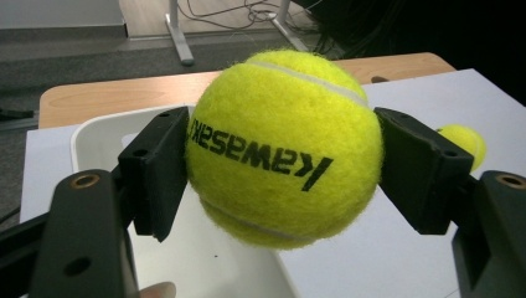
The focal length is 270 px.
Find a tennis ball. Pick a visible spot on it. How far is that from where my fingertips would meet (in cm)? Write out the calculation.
Where the fingertips would meet: pixel (274, 137), depth ≈ 10.8 cm
Tennis ball: pixel (285, 148), depth ≈ 7.9 cm
Forward = object depth - fingertip depth = 7.9 - 10.8 = -2.9 cm
Right of the fingertips ≈ 0.2 cm
Down from the fingertips ≈ 0.4 cm
Total distance = sqrt(forward^2 + right^2 + down^2) = sqrt((-2.9)^2 + 0.2^2 + 0.4^2) = 2.9 cm
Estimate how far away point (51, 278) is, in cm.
4.7
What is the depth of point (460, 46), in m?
1.244
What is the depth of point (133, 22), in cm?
171.7
